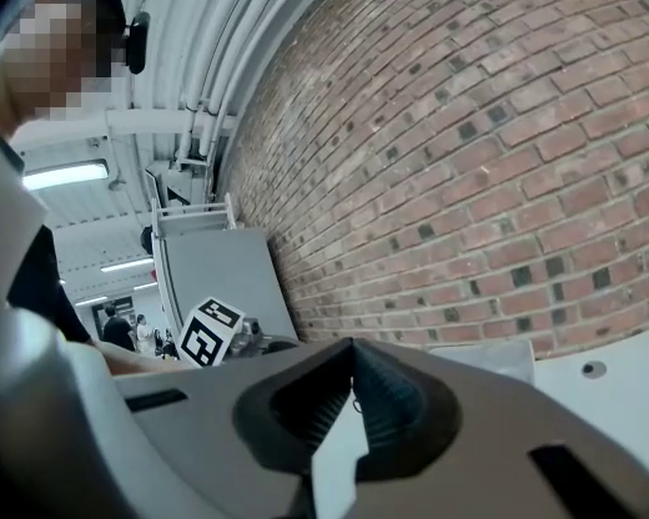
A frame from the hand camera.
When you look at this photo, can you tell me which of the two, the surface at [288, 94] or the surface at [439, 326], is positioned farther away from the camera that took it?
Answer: The surface at [288, 94]
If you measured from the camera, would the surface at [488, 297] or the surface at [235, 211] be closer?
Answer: The surface at [488, 297]
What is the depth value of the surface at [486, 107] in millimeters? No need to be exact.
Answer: 241mm
